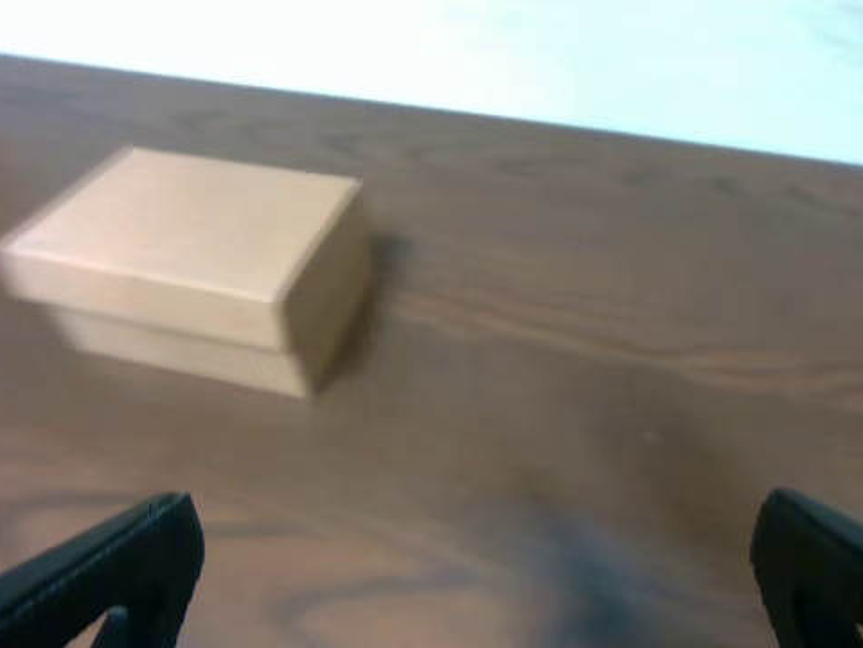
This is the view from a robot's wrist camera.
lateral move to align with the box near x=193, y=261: Left by 17.7 centimeters.
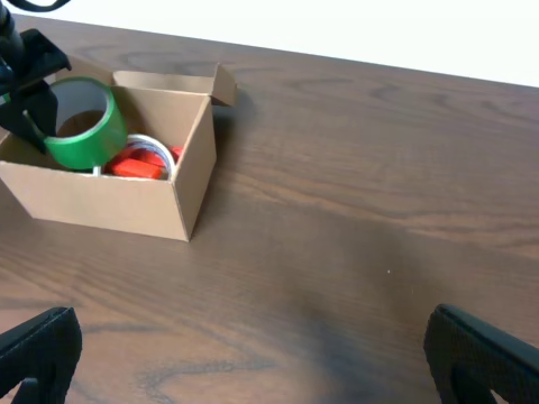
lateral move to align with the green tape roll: Left by 16.8 centimeters.
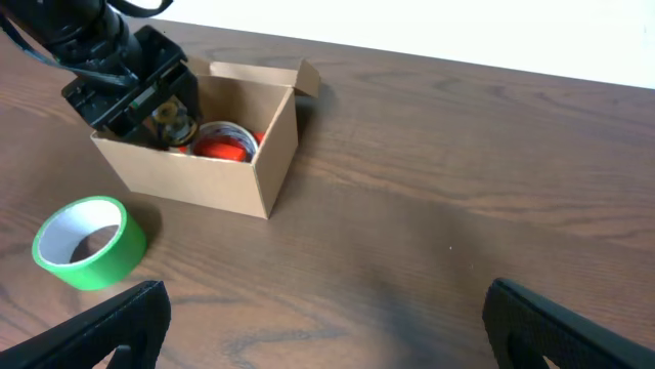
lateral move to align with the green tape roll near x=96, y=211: Left by 26.1 centimeters.
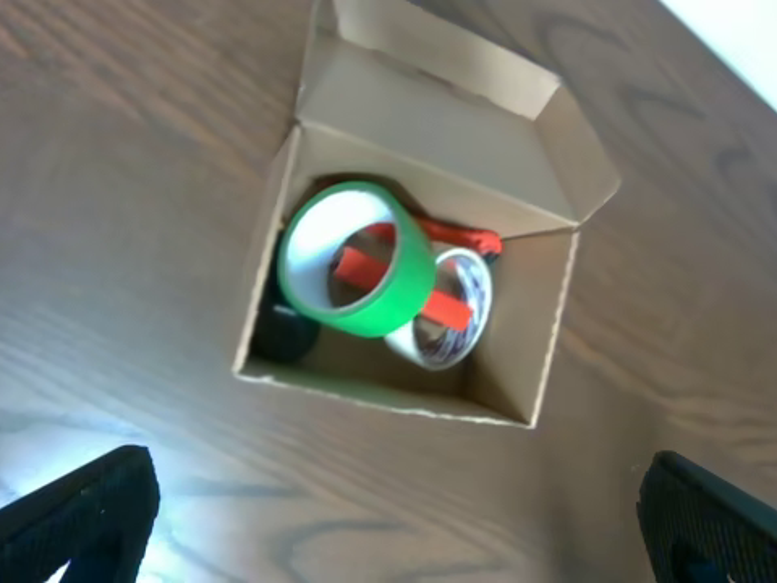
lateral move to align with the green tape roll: Left by 2.8 centimeters.
